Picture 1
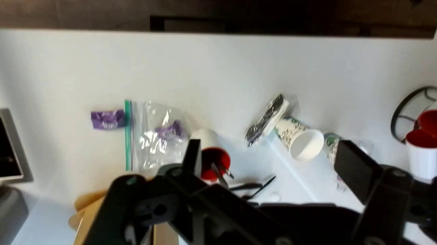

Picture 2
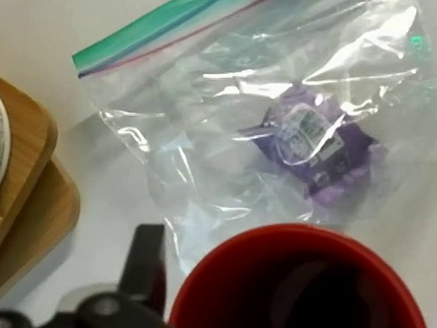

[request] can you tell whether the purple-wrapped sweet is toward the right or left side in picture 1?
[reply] left
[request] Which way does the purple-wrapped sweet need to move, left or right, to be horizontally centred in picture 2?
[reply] left
